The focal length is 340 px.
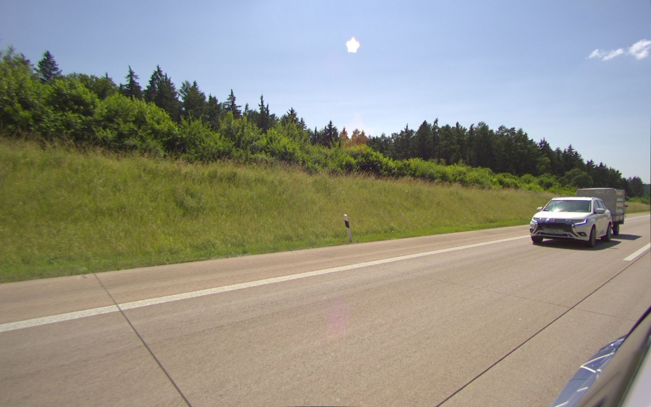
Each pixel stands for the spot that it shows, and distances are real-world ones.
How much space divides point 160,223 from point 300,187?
317 inches

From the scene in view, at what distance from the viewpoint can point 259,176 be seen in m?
17.7

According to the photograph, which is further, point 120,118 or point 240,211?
point 120,118

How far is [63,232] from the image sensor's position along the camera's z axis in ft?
31.3

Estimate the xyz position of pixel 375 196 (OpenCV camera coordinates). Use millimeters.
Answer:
(3413, -180, 21124)

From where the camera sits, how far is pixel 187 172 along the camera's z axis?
15287 mm

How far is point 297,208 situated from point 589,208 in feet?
38.2

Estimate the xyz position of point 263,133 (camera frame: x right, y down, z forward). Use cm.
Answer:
(-423, -473, 2495)

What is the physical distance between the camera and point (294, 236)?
13072 mm

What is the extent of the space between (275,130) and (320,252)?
18.7 metres

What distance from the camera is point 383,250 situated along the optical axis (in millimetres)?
9920

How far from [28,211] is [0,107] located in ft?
27.0

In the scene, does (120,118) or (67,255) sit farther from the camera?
(120,118)

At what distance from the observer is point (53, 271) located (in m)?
6.92

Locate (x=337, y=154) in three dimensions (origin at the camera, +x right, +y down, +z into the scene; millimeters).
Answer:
(1431, -3838, 29953)

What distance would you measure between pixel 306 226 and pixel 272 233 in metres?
2.27

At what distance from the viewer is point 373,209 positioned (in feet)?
62.8

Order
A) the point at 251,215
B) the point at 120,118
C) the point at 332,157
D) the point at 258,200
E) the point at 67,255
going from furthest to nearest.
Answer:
the point at 332,157, the point at 120,118, the point at 258,200, the point at 251,215, the point at 67,255

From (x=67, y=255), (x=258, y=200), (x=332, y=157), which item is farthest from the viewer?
(x=332, y=157)

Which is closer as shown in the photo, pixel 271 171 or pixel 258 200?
pixel 258 200

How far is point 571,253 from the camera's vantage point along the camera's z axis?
955 centimetres

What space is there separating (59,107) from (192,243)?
10822 mm

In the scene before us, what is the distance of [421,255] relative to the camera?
355 inches
